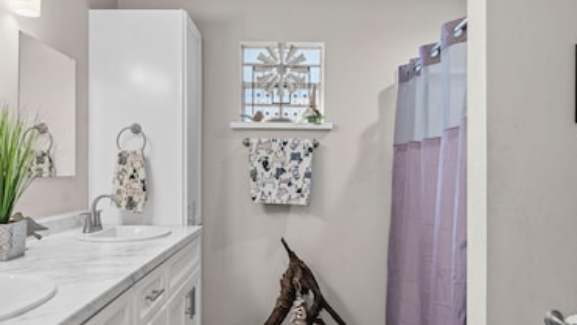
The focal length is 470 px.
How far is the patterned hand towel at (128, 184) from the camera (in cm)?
261.1
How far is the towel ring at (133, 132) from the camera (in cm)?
269.5
